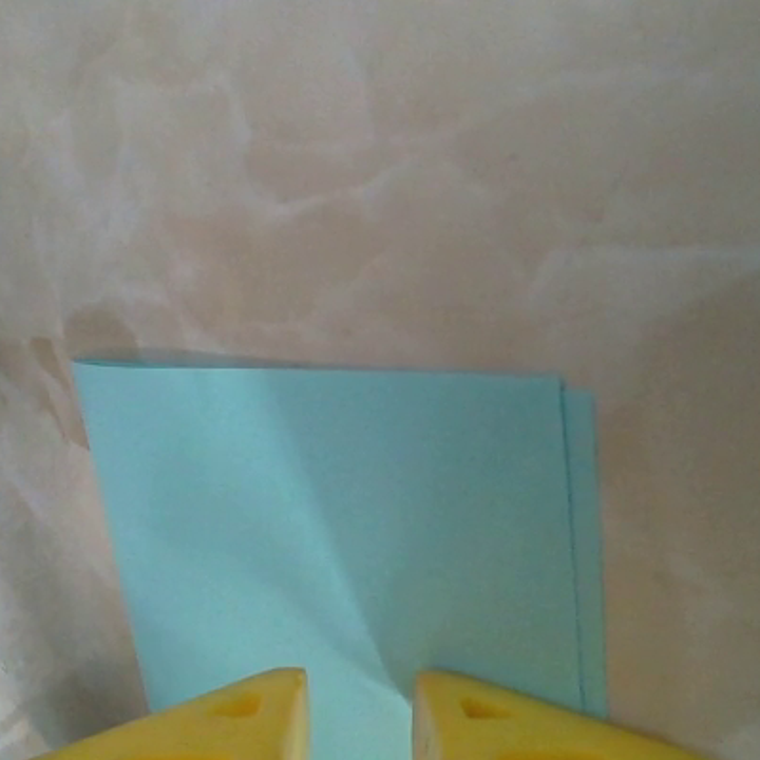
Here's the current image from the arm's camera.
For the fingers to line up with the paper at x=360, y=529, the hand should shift 0.1 cm to the left.
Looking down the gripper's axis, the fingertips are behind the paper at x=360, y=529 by 0.9 cm.
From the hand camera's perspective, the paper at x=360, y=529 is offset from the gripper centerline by 2.0 cm up.
